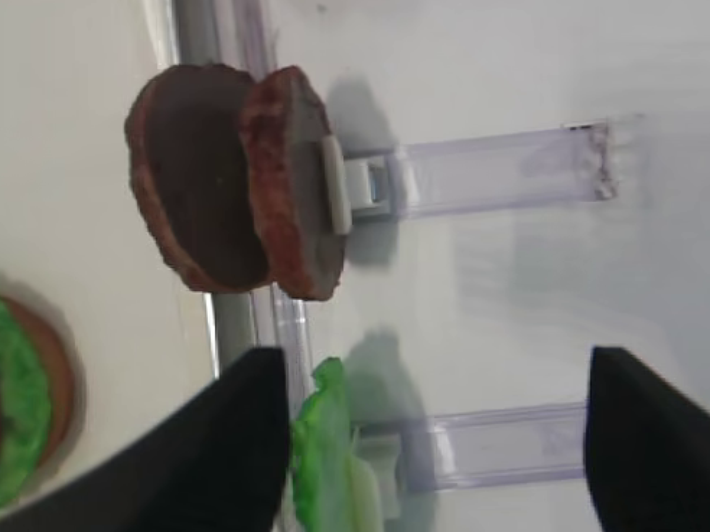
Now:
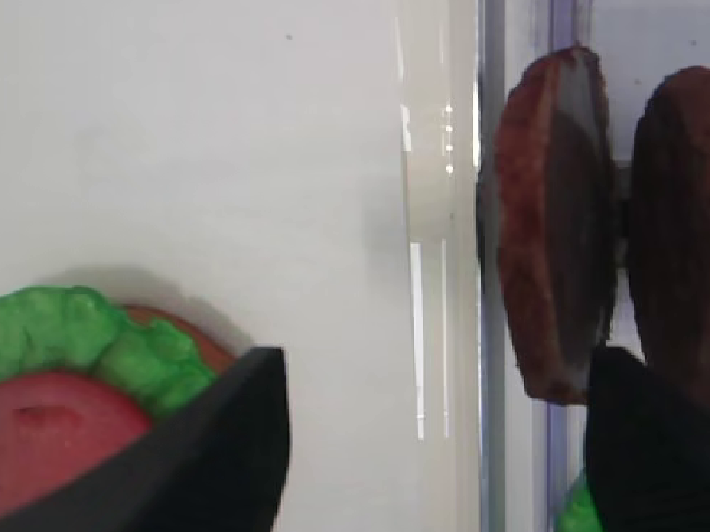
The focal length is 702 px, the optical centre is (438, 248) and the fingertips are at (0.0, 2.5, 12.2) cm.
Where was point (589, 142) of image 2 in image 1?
[228, 116]
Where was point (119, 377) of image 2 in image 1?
out of view
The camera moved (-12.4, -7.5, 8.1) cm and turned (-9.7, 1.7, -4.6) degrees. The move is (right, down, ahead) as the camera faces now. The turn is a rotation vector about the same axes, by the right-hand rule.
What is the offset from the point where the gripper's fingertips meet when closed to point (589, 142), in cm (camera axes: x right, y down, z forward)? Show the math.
In image 1: (228, 116)
Lens distortion: small
With the camera's turn undone = (228, 116) rotated by (9.7, -1.7, 4.6) degrees = (211, -33)
Disparity in x = 211 - 589 = -378 px
Pixels from centre = 211 - 438 = -227 px
Depth = (focal length * move right - pixels from centre * move ahead) / disparity = (702 * (-12.4) - (-227) * 8.1) / (-378) = (-8704.8 - (-1838.7)) / (-378) = -6866.1 / (-378) = 18.2 cm
Right of the camera = (x - centre x) * depth / focal length = (589 - 438) * 18.2 / 702 = 3.9 cm
Down from the camera = (y - centre y) * depth / focal length = (142 - 248) * 18.2 / 702 = -2.7 cm
From the fingertips = (right, down, depth) - fingertips = (3.9, -2.7, 18.2) - (0.0, 2.5, 12.2) = (3.9, -5.2, 6.0) cm
Between the fingers? no
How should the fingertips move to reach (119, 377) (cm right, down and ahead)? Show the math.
In image 1: out of view, so can't triangulate
Estimated depth: about 23.2 cm
Right of the camera: about -10.4 cm
Down from the camera: about 4.2 cm
From the fingertips = (right, down, depth) - fingertips = (-10.4, 4.2, 23.2) - (0.0, 2.5, 12.2) = (-10.4, 1.7, 11.0) cm
Between the fingers? no
